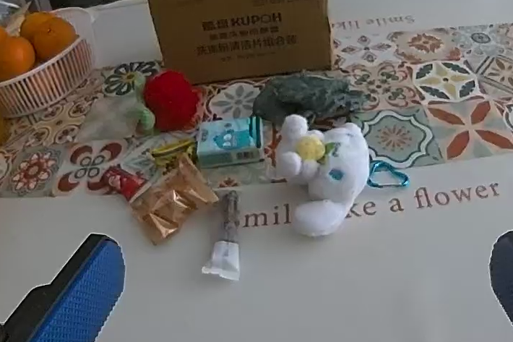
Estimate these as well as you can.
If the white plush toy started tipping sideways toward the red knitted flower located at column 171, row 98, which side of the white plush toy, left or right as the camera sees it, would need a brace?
Left
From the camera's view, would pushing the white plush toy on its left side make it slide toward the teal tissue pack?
No
